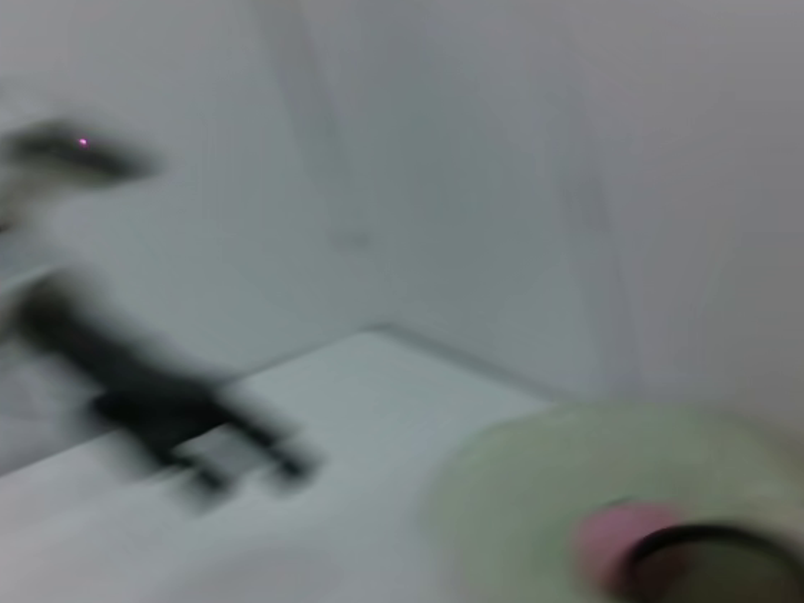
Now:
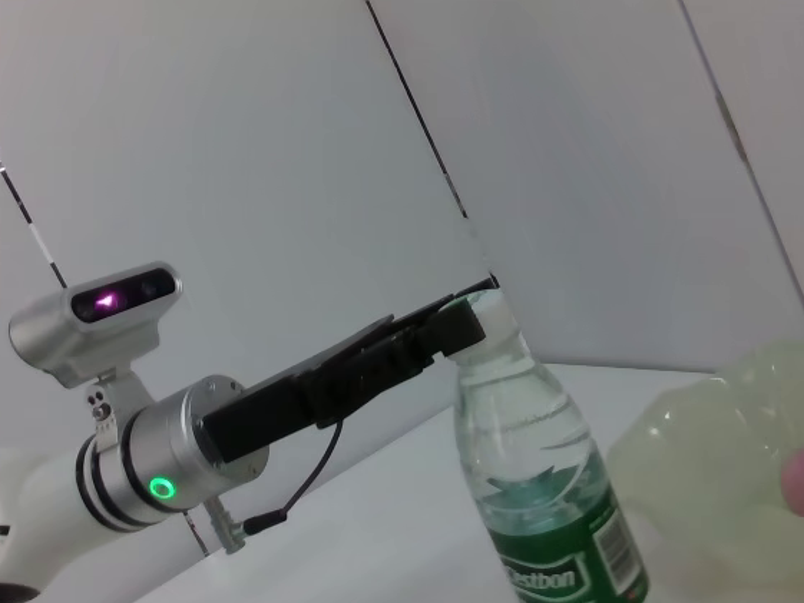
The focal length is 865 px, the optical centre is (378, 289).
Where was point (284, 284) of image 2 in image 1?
[194, 202]
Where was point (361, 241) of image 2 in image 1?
[279, 175]
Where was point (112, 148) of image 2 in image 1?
[41, 30]
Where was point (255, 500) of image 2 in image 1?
hidden
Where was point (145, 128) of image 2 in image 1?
[80, 16]
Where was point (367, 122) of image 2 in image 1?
[309, 58]
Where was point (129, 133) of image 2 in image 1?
[62, 19]
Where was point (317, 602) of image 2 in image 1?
[172, 526]
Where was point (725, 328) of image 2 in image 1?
[589, 349]
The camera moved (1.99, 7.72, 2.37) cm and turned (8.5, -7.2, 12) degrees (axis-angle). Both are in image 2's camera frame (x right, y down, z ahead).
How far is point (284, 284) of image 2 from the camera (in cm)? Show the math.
In image 1: (194, 202)
Lens distortion: small
Without the rotation = (194, 202) rotated by (-8.5, 7.2, -12) degrees = (304, 358)
Disparity in y = 358 − 284 = 74 px
Pixels from centre = 358 − 289 = 69 px
Depth = (focal length × move down − pixels from centre × move ahead) / disparity = (865 × 7.72 − 69 × 2.37) / 74 = (6677.8 − 163.53) / 74 = 6514.27 / 74 = 88.0 cm
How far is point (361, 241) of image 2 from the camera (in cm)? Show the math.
In image 1: (279, 175)
Lens distortion: small
Without the rotation = (279, 175) rotated by (-8.5, 7.2, -12) degrees = (380, 315)
Disparity in y = 315 − 241 = 74 px
Pixels from centre = 315 − 289 = 26 px
Depth = (focal length × move down − pixels from centre × move ahead) / disparity = (865 × 7.72 − 26 × 2.37) / 74 = (6677.8 − 61.62) / 74 = 6616.18 / 74 = 89.4 cm
